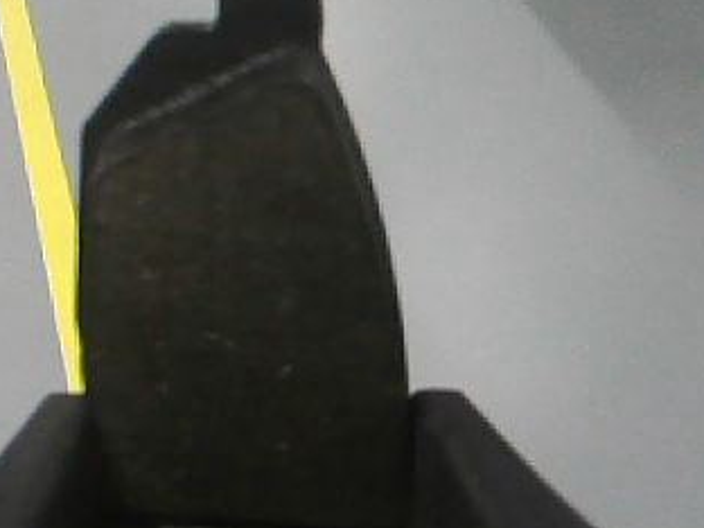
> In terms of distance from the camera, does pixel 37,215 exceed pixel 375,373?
Yep
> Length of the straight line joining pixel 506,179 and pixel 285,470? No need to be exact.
~172 cm
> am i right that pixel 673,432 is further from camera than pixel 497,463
Yep
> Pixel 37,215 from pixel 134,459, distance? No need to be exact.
The distance is about 153 cm.
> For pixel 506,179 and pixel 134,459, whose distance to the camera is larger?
Probably pixel 506,179.
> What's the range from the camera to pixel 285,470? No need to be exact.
Close to 13 cm.
